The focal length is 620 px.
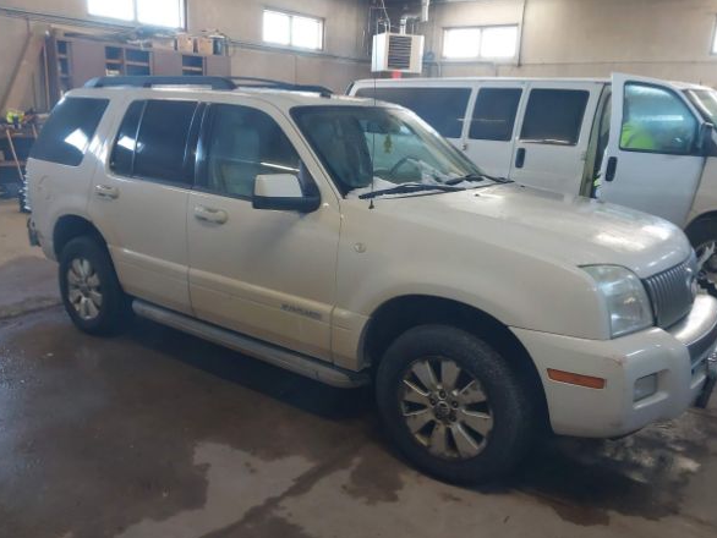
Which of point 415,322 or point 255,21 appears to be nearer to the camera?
point 415,322

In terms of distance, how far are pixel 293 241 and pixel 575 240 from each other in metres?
1.33

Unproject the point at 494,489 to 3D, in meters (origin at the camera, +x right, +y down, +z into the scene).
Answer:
(0.61, 0.99, 2.78)

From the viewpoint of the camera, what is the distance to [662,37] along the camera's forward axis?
12.2m

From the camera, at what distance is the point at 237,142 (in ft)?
11.1

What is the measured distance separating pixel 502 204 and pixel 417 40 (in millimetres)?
11241

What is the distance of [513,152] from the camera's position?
243 inches

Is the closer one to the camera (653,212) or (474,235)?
(474,235)

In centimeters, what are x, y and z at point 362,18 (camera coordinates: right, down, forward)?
(11, -649, 1607)

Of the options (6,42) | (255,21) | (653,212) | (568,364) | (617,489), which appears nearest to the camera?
(568,364)

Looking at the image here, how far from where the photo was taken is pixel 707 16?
11.7m

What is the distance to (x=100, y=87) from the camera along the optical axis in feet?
14.1

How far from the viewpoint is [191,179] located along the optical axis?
353 centimetres

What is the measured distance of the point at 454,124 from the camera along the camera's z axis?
6569mm

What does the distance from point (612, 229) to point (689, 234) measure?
124 inches

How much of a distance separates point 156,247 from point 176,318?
449 mm

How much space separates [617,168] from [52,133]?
4.64m

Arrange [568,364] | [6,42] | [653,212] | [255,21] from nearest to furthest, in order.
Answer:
[568,364]
[653,212]
[6,42]
[255,21]

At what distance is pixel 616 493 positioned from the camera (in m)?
2.79

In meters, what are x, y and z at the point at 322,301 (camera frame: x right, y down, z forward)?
(-0.18, 0.16, 3.03)

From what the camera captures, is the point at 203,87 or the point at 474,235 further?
the point at 203,87

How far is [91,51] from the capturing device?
10.7 metres

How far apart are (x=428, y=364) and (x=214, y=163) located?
1671 millimetres
